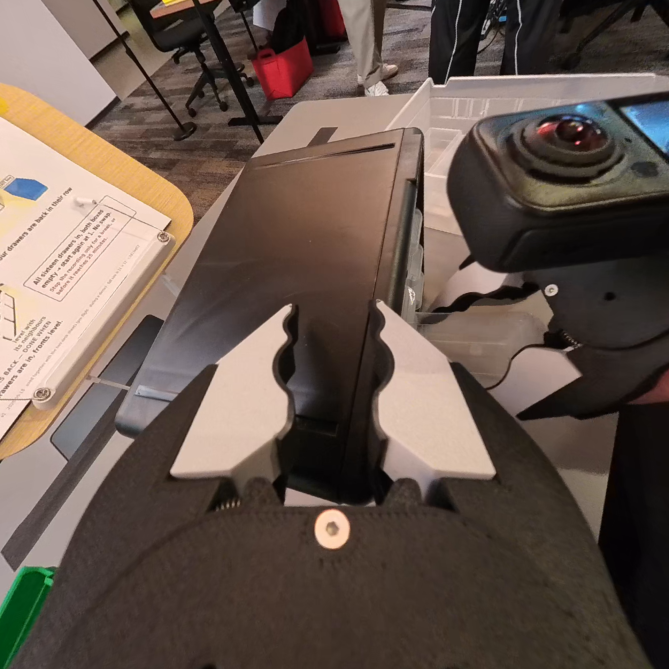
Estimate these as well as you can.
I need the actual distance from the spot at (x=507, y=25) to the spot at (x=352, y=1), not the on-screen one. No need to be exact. ~101cm
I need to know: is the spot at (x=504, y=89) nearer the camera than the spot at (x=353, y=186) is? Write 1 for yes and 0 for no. 0
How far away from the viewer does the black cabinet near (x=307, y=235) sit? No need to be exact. ~19cm
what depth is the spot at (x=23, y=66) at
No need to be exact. ~281cm
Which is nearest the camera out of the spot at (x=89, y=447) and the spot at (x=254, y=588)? the spot at (x=254, y=588)
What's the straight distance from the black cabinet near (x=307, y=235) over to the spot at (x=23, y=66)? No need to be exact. ~483cm
